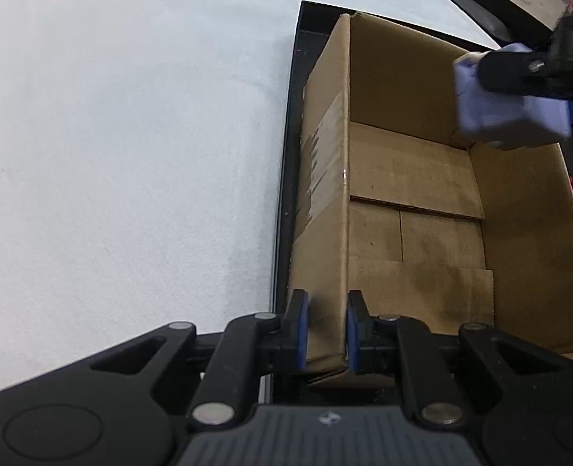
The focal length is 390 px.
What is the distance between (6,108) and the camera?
26.2 centimetres

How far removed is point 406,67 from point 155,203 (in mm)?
190

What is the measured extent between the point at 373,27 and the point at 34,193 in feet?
0.84

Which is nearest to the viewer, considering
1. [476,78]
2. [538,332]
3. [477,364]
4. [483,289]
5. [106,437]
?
[106,437]

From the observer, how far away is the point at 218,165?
0.27m

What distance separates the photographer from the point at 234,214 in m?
0.26

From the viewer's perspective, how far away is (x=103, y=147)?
0.865ft

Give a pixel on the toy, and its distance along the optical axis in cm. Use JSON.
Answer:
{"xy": [506, 107], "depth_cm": 13.8}

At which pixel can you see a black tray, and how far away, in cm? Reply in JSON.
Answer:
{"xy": [288, 149], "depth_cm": 26.8}

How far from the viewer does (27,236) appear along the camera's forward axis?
0.745 feet

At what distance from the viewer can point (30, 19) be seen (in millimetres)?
305

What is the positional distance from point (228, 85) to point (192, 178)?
93 mm

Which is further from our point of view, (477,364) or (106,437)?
(477,364)

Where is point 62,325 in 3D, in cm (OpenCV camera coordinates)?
(-14.0, 5.9, 21.1)

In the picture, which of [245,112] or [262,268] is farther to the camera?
[245,112]

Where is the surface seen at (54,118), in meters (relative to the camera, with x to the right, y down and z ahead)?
(-0.190, -0.088, 0.267)

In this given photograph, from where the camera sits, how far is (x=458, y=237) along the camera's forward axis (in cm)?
26.2

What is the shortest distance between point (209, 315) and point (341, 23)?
18.9 cm

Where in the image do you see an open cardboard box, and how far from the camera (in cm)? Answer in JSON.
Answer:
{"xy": [437, 191], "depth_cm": 26.9}

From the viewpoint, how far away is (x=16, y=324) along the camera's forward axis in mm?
204
